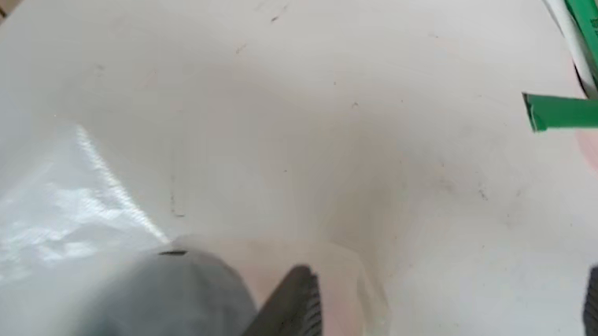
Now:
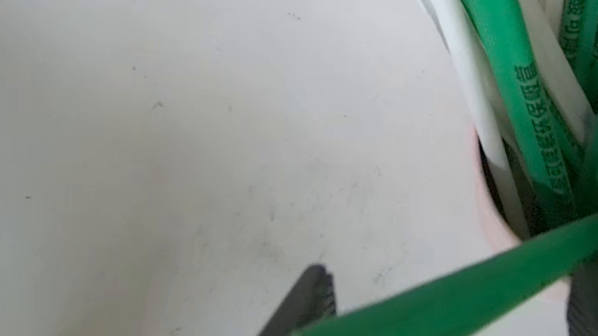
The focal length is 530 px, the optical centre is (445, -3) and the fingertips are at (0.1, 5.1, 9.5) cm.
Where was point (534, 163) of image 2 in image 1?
out of view
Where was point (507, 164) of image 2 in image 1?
[596, 87]
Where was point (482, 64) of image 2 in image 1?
[577, 30]
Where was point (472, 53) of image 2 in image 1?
[571, 25]
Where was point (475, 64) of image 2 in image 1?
[573, 31]
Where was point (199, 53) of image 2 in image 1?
[375, 68]
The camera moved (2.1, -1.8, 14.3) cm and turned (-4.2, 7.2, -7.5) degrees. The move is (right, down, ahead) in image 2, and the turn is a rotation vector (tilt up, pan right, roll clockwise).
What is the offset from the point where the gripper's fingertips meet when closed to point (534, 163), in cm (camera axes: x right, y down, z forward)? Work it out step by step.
Same point in image 1: out of view, so can't triangulate
Depth by eye ≈ 13.9 cm
Right of the camera ≈ 2.3 cm
Down from the camera ≈ 4.1 cm
Offset = (right, down, depth) - fingertips = (2.3, 4.1, 13.9) - (0.1, 5.1, 9.5) = (2.2, -1.0, 4.4) cm
Would the fingertips close on that exact spot? no
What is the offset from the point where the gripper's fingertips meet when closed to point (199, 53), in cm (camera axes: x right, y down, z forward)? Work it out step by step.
Same point in image 1: (375, 68)
Lens distortion: small
With the camera's turn undone = (375, 68) rotated by (4.2, -7.2, 7.5) degrees = (300, 16)
Disparity in x = 300 - 199 = 101 px
Pixels from centre = 300 - 445 = -145 px
Depth = (focal length × move right - pixels from centre × move ahead) / disparity = (530 × 2.1 - (-145) × 14.3) / 101 = (1113 - (-2073.5)) / 101 = 3186.5 / 101 = 31.5 cm
Right of the camera ≈ -14.7 cm
Down from the camera ≈ 3.1 cm
Offset = (right, down, depth) - fingertips = (-14.7, 3.1, 31.5) - (0.1, 5.1, 9.5) = (-14.8, -2.0, 22.0) cm
Would the fingertips close on that exact spot? no
